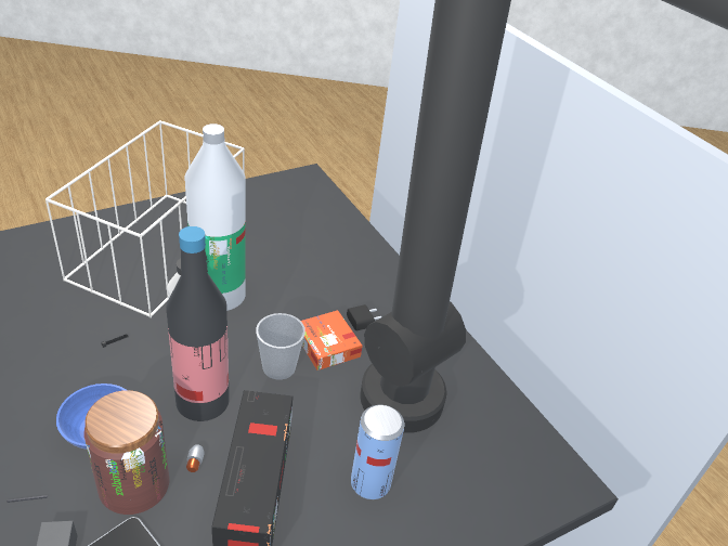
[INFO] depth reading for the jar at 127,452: 78.6cm.
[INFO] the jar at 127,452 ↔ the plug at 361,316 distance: 46.6cm.
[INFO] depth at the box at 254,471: 85.0cm.
